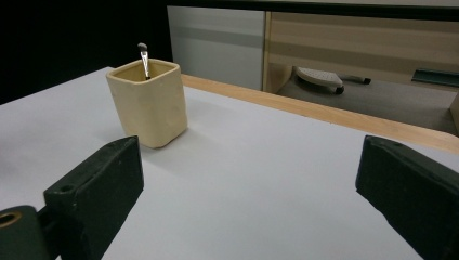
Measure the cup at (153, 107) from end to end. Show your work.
True size ≈ 13.6 cm
Edge pixels: (139, 61), (165, 144)
Size in pixels = √((165 - 139)² + (144 - 61)²) = 87 px
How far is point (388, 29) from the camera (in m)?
1.108
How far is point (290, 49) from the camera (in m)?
1.413
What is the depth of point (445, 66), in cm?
106.5
